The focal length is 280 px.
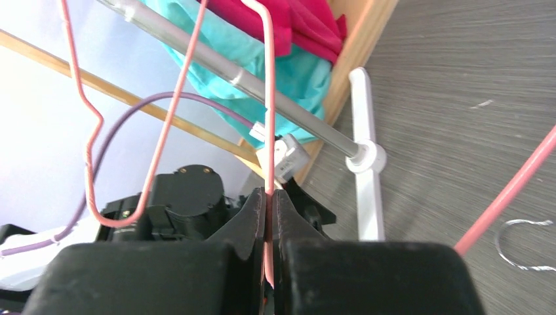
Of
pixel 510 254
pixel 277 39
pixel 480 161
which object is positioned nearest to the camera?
pixel 510 254

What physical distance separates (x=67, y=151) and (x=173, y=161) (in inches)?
8.62

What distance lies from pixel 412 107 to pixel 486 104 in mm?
98

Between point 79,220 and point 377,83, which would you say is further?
point 377,83

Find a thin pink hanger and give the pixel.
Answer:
(269, 98)

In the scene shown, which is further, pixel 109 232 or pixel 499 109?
pixel 499 109

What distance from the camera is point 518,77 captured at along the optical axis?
332 millimetres

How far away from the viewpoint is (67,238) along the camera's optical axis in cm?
32.7

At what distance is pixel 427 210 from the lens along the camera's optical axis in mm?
355

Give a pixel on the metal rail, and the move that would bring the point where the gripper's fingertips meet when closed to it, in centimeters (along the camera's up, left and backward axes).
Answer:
(216, 65), offset (11.9, 5.9, -15.2)

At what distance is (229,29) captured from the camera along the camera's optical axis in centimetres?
31.7

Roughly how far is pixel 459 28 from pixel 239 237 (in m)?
0.492

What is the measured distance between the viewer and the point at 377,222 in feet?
1.259

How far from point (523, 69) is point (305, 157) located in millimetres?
283

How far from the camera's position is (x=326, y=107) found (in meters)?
0.526

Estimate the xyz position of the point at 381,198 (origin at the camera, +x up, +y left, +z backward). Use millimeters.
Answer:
(-54, -155, -411)

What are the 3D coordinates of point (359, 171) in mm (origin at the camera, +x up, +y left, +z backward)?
(-16, -128, -428)

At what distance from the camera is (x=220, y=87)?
15.36 inches

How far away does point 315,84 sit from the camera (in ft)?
1.643
